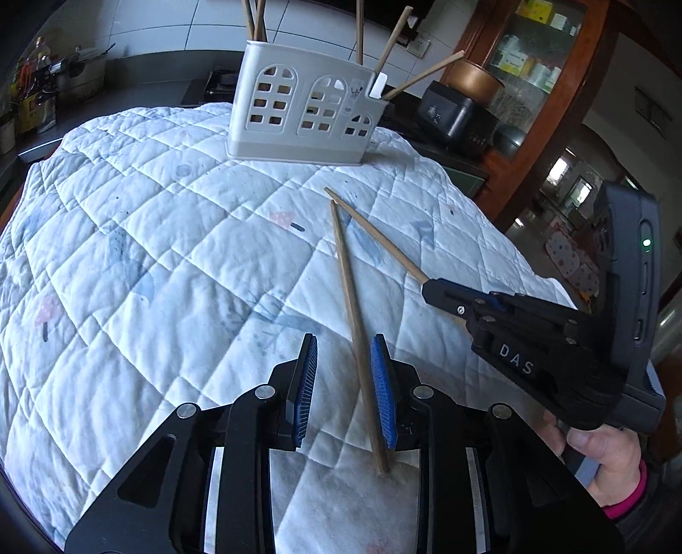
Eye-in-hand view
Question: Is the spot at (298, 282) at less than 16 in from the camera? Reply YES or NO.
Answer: YES

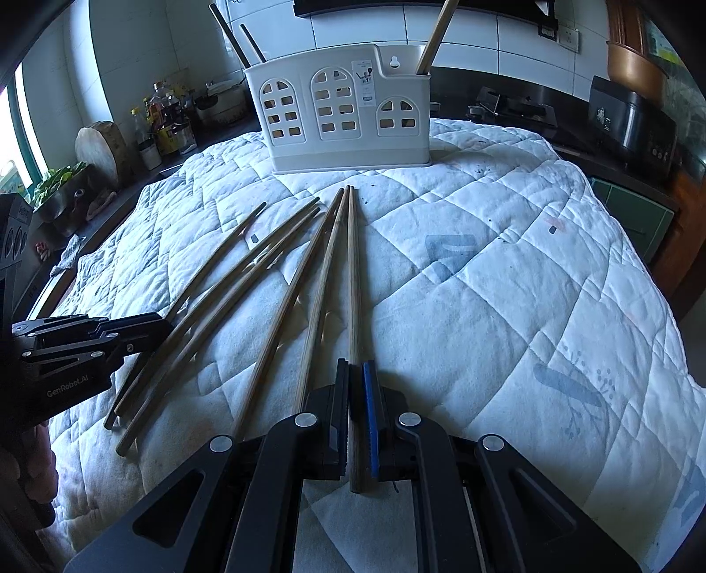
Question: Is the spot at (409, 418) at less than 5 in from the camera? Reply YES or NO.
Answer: YES

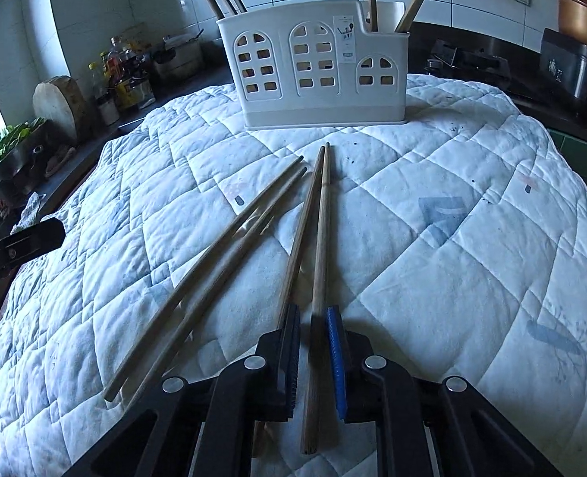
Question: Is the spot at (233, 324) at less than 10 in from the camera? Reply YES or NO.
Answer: YES

